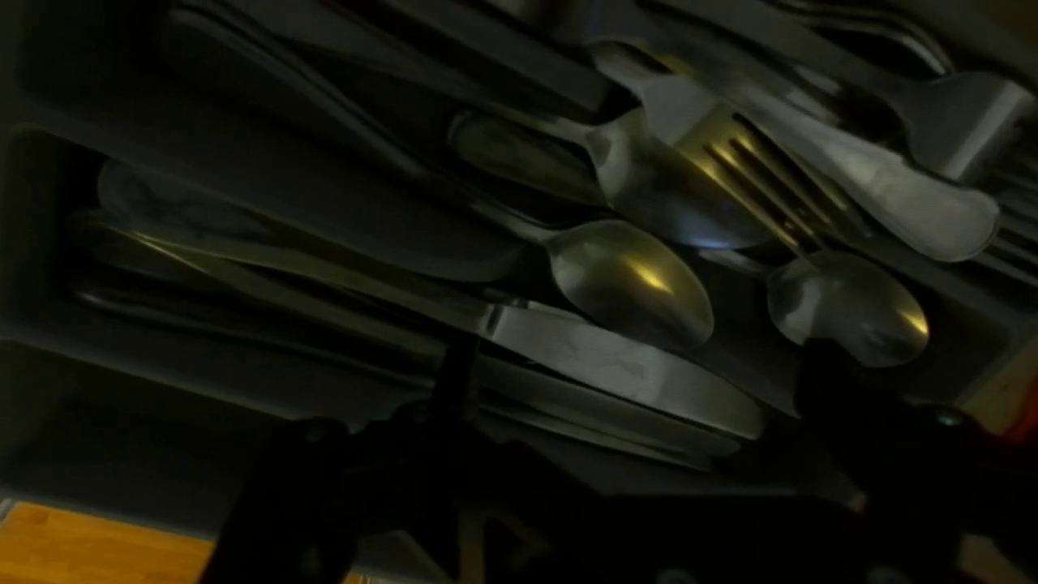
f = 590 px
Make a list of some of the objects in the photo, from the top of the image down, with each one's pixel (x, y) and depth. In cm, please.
1. gray cutlery tray: [89, 82]; 15.0 cm
2. silver metal fork: [782, 191]; 17.8 cm
3. silver metal spoon: [618, 274]; 20.4 cm
4. silver metal spoon: [847, 299]; 21.5 cm

